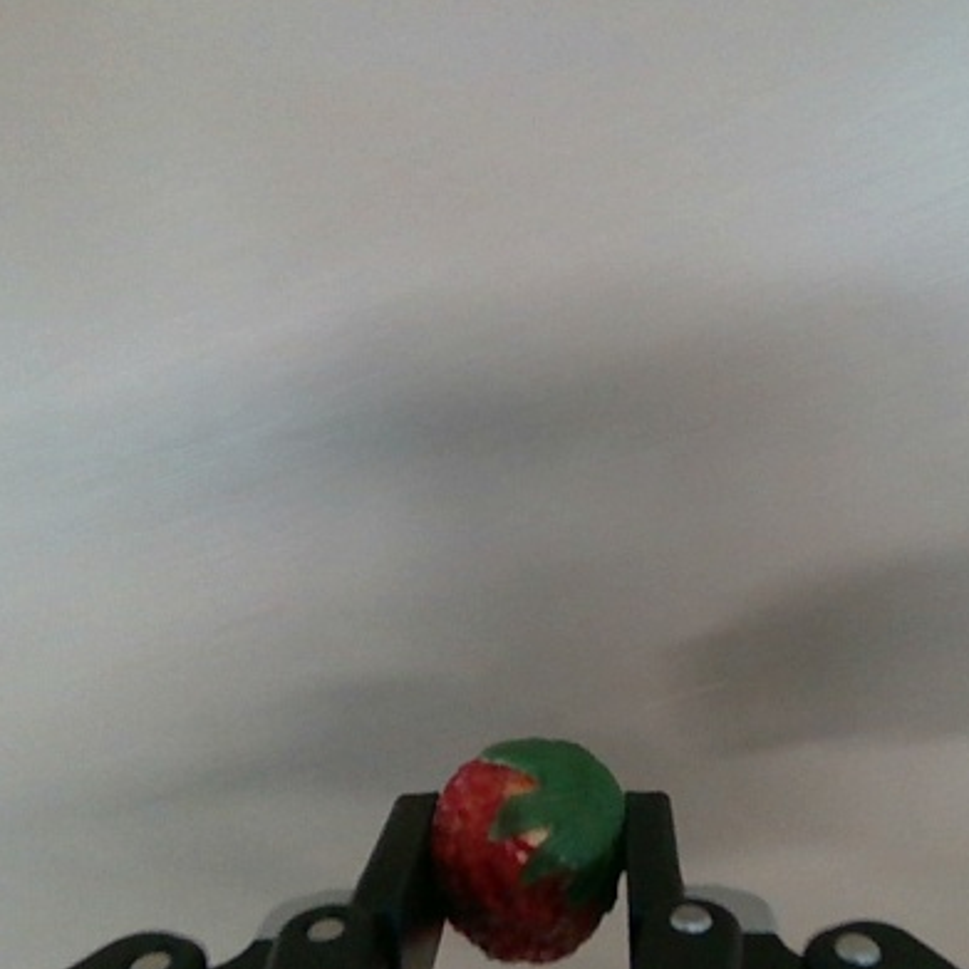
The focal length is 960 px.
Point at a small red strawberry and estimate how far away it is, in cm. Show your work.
Position in the image: (526, 828)
Edges: (527, 739), (527, 960)
Apparent size = 960 − 739 = 221 px
Actual size ≈ 3.1 cm
Distance from the camera = focal length × actual size ÷ apparent size = 960 × 3.1 ÷ 221 = 13.5 cm
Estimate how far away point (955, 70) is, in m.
0.16
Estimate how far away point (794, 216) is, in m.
0.17
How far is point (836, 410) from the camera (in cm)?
18.1
